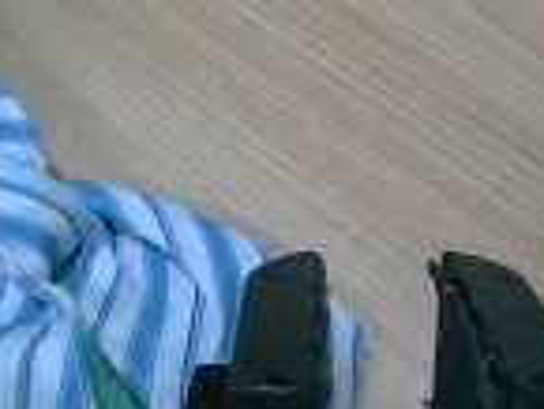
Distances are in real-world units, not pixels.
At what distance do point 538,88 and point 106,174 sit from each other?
9.2 centimetres

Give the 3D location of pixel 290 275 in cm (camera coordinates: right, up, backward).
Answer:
(0.2, -0.9, -10.0)

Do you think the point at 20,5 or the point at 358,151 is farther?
the point at 20,5

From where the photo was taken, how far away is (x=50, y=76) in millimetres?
188

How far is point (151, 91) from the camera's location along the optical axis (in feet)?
0.599

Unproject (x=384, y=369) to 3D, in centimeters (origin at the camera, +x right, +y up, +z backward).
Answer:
(2.0, -3.0, -14.3)

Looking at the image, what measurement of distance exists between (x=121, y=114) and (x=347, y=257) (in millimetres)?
60

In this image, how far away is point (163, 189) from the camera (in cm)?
16.8

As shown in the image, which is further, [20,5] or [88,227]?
[20,5]

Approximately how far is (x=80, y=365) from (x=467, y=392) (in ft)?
0.216

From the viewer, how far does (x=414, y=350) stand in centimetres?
14.5

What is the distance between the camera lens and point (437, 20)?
0.609 ft

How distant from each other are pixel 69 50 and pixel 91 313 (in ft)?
0.258

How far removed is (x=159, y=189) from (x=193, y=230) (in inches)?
1.03

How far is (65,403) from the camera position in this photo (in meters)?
0.124

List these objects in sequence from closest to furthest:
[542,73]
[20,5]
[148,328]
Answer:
[148,328] → [542,73] → [20,5]

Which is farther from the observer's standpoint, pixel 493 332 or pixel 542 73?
pixel 542 73

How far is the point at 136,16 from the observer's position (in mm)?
195

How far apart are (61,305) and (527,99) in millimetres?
103

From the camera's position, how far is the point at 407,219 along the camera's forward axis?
0.159 meters

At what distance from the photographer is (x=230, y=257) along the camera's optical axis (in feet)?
0.466

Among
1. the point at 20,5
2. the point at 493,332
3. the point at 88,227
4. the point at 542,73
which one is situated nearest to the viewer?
the point at 493,332

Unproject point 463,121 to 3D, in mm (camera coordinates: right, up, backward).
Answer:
(40, 17, -170)
